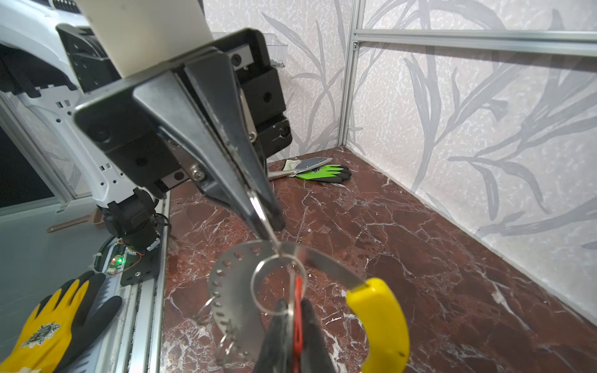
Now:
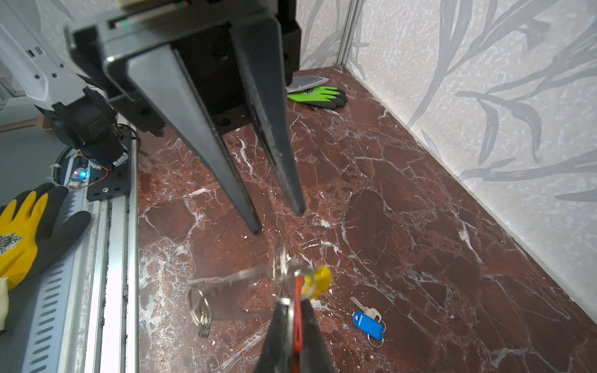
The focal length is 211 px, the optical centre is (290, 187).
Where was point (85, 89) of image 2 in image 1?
[135, 190]
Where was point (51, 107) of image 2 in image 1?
[107, 205]
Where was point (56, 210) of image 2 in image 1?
[93, 296]
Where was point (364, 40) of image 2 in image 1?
[358, 126]
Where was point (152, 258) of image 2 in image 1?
[174, 342]
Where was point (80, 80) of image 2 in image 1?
[131, 182]
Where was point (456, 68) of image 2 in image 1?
[441, 139]
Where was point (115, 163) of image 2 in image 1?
[148, 248]
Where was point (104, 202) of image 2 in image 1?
[135, 286]
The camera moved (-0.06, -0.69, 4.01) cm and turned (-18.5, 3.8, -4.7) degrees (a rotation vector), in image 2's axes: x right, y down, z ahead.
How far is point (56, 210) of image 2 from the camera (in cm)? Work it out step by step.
Same point in image 1: (93, 296)
Lens distortion: small, but non-square pixels can throw off triangulation
Estimated depth ≈ 37.0 cm
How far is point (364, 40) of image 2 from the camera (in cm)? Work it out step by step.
Same point in image 1: (358, 126)
Lens distortion: small, but non-square pixels can throw off triangulation
Estimated depth ≈ 73.5 cm
